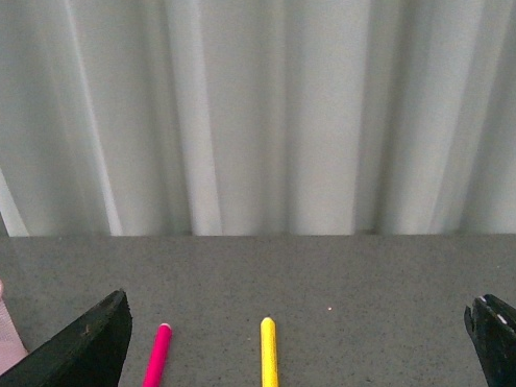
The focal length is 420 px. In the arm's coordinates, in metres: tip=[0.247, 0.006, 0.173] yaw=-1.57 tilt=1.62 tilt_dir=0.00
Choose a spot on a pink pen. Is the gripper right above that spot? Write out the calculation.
Pink pen: at (161, 345)
Where the gripper would land: below the image
Gap right in the image ≈ -0.120 m
Gap up in the image ≈ 0.249 m
Image right, in the arm's axes = (cos(yaw), sin(yaw)) = (cos(-1.57), sin(-1.57)) = (0.001, -1.000)
Image up, in the arm's axes = (-sin(yaw), cos(yaw)) = (1.000, 0.001)
Move = gap right × image right + gap up × image up = -0.120 × (0.001, -1.000) + 0.249 × (1.000, 0.001) = (0.249, 0.120) m
Target = tip + move = (0.247, 0.006) + (0.249, 0.120) = (0.496, 0.126) m
Length of the move = √(0.249² + 0.120²) = 0.276 m
Lined up (within 0.02 m)? 0.276 ≥ 0.02, so no
